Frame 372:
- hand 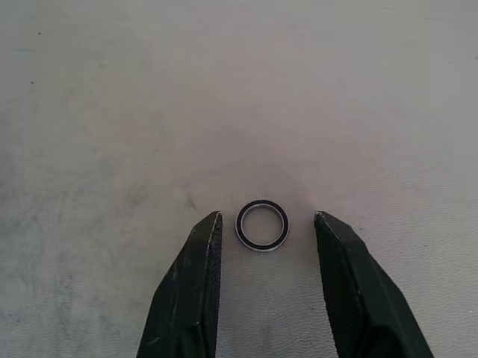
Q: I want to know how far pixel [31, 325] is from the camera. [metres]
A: 0.10
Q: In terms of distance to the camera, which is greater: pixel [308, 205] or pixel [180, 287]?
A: pixel [308, 205]
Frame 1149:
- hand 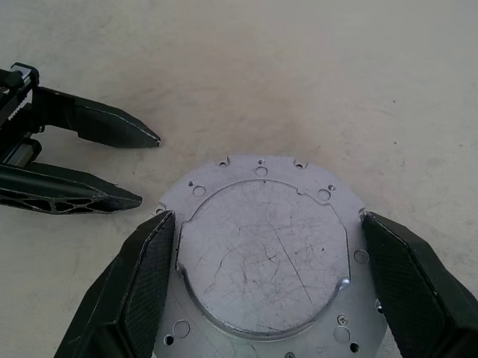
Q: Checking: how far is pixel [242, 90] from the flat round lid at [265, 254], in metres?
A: 0.16
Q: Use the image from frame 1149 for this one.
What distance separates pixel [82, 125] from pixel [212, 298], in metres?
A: 0.14
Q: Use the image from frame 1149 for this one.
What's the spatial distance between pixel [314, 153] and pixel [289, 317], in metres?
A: 0.11
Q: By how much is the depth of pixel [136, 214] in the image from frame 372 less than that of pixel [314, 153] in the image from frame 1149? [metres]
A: 0.07
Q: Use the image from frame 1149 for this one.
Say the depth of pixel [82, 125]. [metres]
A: 0.18
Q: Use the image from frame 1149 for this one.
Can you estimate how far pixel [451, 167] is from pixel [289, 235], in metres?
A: 0.12
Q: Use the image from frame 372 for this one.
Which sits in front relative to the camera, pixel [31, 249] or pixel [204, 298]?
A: pixel [204, 298]
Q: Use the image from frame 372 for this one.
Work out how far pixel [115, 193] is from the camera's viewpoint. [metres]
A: 0.12
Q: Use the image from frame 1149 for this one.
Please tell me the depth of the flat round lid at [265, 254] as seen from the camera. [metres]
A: 0.09
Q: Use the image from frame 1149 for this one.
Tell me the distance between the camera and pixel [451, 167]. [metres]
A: 0.16
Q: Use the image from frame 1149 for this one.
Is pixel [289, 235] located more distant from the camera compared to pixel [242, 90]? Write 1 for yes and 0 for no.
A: 0
